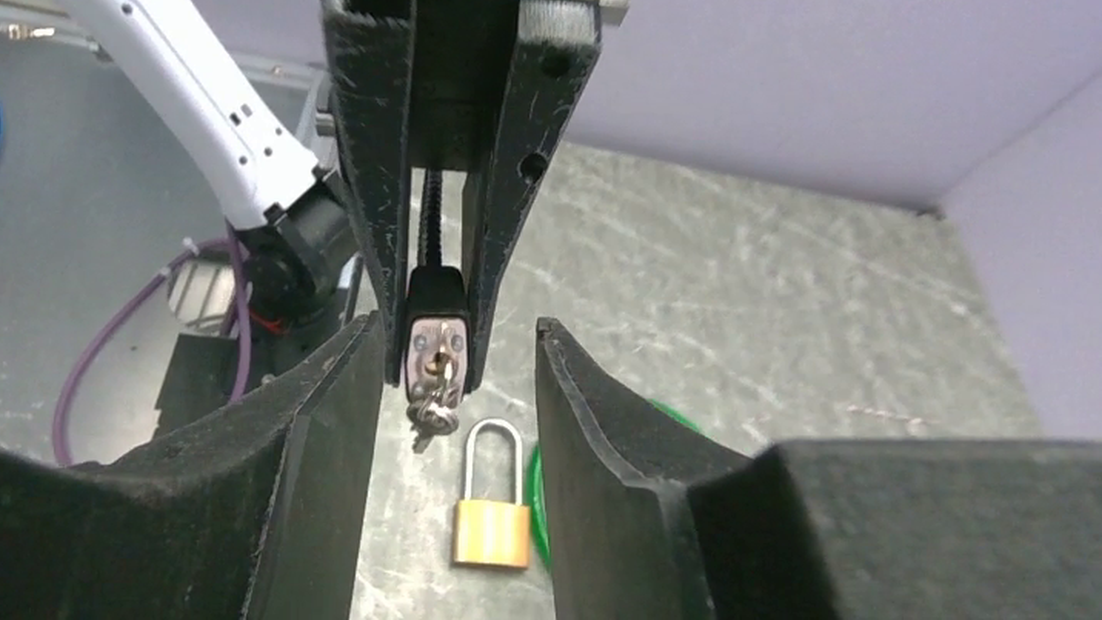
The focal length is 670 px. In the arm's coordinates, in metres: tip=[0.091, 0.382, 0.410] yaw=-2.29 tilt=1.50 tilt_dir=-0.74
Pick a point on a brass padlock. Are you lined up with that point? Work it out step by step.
Brass padlock: at (491, 542)
Spot straight below the gripper: (365, 604)
Offset right in the image ≈ 0.087 m
Offset up in the image ≈ 0.042 m
Image right, in the arm's axes = (cos(yaw), sin(yaw)) = (cos(-2.29), sin(-2.29)) = (-0.659, -0.752)
Image up, in the arm's axes = (-sin(yaw), cos(yaw)) = (0.752, -0.659)
Move = offset right * image right + offset up * image up = 0.087 * (-0.659, -0.752) + 0.042 * (0.752, -0.659) = (-0.026, -0.093) m
Target = tip + move = (0.091, 0.382) + (-0.026, -0.093) = (0.065, 0.289) m
Distance to move = sqrt((-0.026)^2 + (-0.093)^2) = 0.097 m
Lined up (within 0.02 m)? 0.097 >= 0.02, so no
